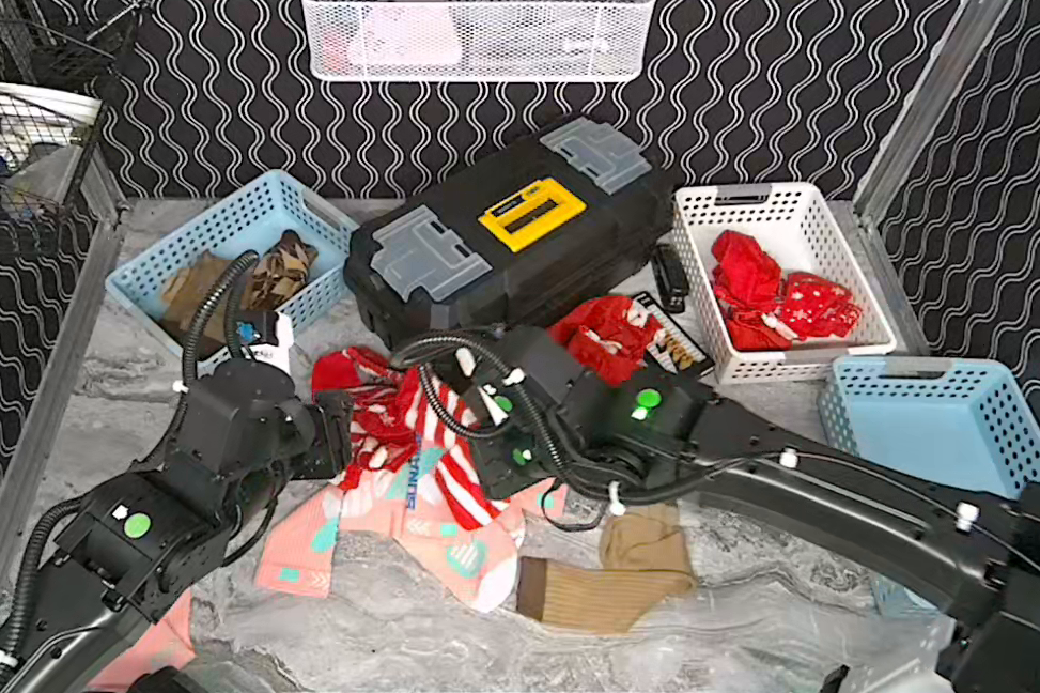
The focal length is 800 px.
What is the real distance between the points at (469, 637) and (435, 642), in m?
0.036
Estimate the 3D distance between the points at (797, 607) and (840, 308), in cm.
37.6
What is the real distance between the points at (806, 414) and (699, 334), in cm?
16.2
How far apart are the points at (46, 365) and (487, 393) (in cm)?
77.7
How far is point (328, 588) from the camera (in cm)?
86.1
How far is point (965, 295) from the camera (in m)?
1.036
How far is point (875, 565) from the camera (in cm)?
55.1
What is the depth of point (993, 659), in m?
0.426
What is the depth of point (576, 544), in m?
0.899
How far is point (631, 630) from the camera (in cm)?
84.0
